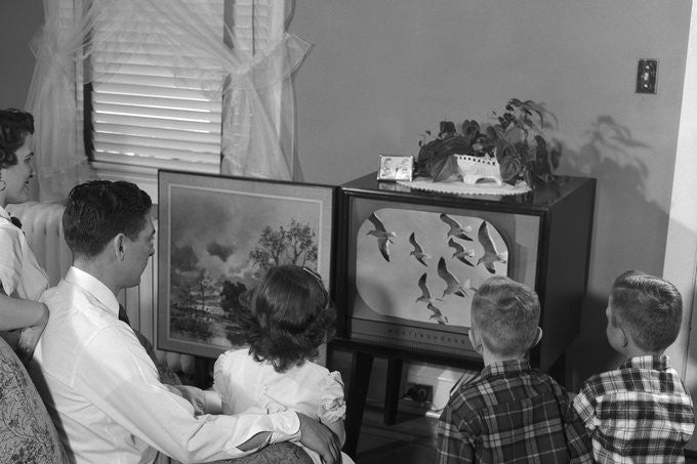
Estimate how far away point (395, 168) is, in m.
4.12
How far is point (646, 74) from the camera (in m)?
4.10
